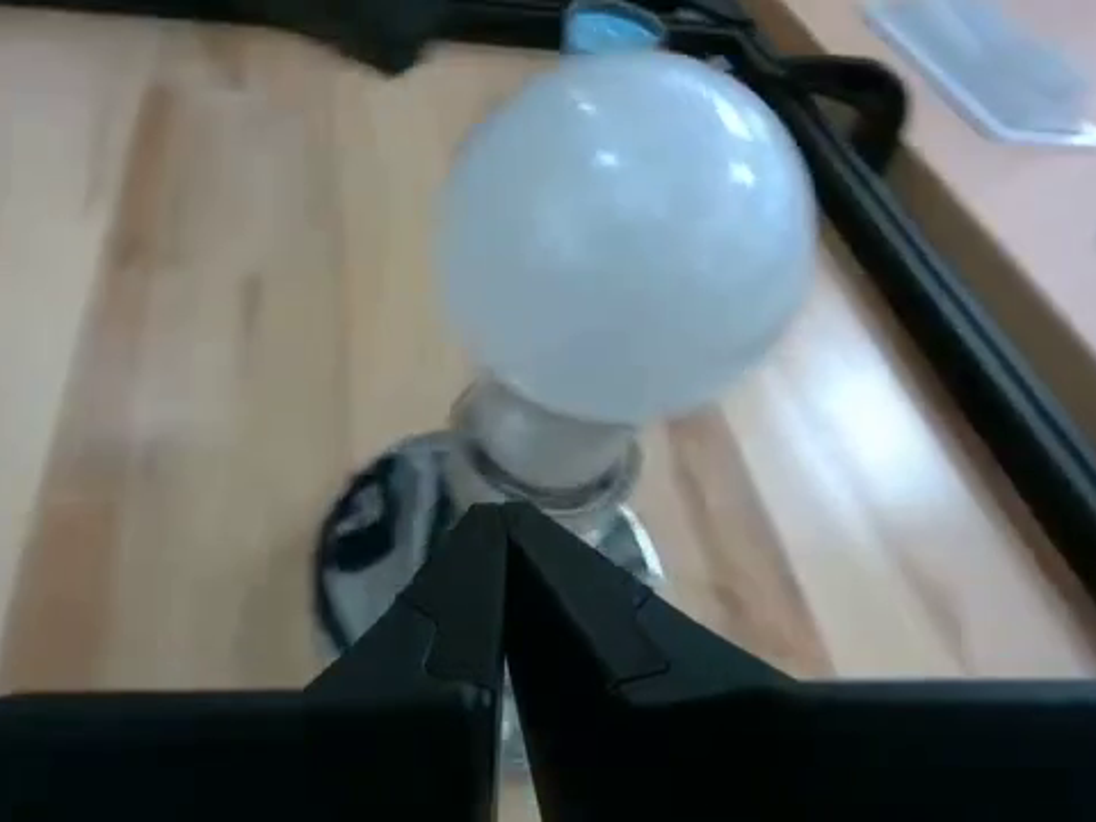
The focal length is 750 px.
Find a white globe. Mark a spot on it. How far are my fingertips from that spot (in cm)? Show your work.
Where the fingertips would meet: at (517, 532), depth: about 10.9 cm
White globe: at (624, 240), depth: about 10.6 cm
Forward = object depth - fingertip depth = 10.6 - 10.9 = -0.3 cm
Right of the fingertips: about 1.5 cm
Down from the fingertips: about -4.2 cm
Total distance = sqrt(forward^2 + right^2 + down^2) = sqrt((-0.3)^2 + 1.5^2 + (-4.2)^2) = 4.5 cm
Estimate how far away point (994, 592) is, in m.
0.24
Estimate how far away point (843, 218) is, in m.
0.36
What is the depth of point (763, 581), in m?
0.23
